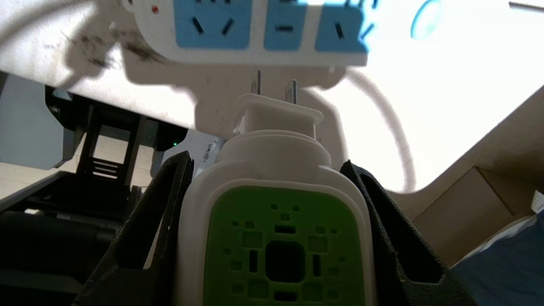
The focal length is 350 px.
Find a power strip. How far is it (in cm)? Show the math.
Pixel: (280, 27)
Endpoints: (138, 27), (433, 27)
Span in pixels = 433 - 138 = 295 px
Actual span: about 13.6 cm
Depth = focal length * actual span / span in pixels = 350 * 13.6 / 295 = 16.1 cm
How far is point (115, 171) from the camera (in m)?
0.72
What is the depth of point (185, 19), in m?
0.15
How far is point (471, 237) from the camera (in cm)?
123.9
